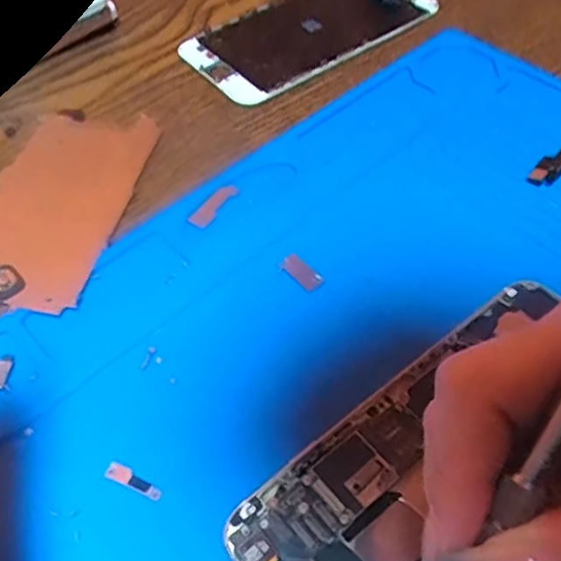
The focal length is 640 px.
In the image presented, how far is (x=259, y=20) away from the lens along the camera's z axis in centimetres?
33.8

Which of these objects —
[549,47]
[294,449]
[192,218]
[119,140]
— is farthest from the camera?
[549,47]

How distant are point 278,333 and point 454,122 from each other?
5.37 inches

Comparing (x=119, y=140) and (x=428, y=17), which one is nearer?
(x=119, y=140)

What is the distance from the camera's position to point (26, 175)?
268 mm

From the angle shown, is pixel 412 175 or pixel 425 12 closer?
pixel 412 175

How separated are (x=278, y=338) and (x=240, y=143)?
0.10 metres

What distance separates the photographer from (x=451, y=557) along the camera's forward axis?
133 millimetres

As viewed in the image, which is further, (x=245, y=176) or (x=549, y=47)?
(x=549, y=47)

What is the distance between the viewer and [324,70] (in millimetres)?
310

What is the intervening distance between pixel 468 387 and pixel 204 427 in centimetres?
9.7

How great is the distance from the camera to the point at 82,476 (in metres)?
0.19

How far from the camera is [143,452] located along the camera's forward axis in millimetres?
195

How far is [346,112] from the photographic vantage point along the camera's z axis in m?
0.29

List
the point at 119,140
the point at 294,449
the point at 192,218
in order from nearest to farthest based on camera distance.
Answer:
1. the point at 294,449
2. the point at 192,218
3. the point at 119,140

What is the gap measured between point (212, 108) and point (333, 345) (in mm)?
139

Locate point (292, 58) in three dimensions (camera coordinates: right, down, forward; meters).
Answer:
(0.006, -0.112, 0.318)

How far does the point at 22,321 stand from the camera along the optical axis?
223mm

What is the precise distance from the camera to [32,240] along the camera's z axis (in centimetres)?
24.5

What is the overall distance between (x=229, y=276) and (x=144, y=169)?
0.07 meters

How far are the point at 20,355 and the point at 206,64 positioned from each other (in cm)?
17.3

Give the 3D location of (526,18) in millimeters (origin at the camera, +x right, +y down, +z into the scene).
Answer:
(133, -141, 340)

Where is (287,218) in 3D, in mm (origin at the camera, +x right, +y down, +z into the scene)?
(3, -25, 251)
